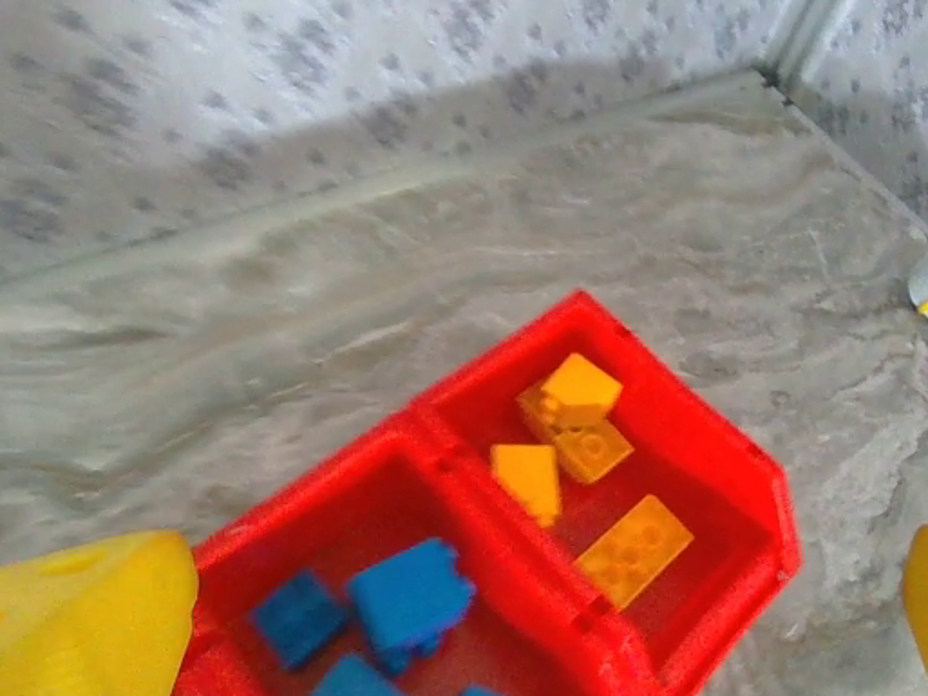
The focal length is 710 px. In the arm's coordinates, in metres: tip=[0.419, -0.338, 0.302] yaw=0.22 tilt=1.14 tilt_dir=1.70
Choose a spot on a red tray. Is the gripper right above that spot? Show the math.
Red tray: at (686, 400)
Spot straight below the gripper: below the picture
Error right in the picture ≈ 0.111 m
Error up in the picture ≈ 0.158 m
Picture right, in the arm's axes = (cos(yaw), sin(yaw)) = (cos(0.22), sin(0.22)) = (0.976, 0.218)
Picture up, in the arm's axes = (-sin(yaw), cos(yaw)) = (-0.218, 0.976)
Move = error right × picture right + error up × picture up = 0.111 × (0.976, 0.218) + 0.158 × (-0.218, 0.976) = (0.074, 0.178) m
Target = tip + move = (0.419, -0.338) + (0.074, 0.178) = (0.493, -0.160) m
Distance to move = √(0.074² + 0.178²) = 0.193 m
Lined up (within 0.02 m)? 0.193 ≥ 0.02, so no
